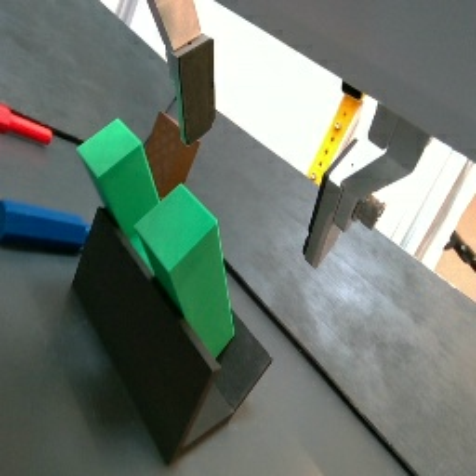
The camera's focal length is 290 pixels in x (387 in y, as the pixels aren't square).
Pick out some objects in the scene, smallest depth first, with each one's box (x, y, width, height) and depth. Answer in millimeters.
green rectangular block: [136, 186, 98, 171], 138 mm
green rectangular block: [78, 119, 82, 136], 172 mm
red screwdriver: [0, 104, 52, 41], 337 mm

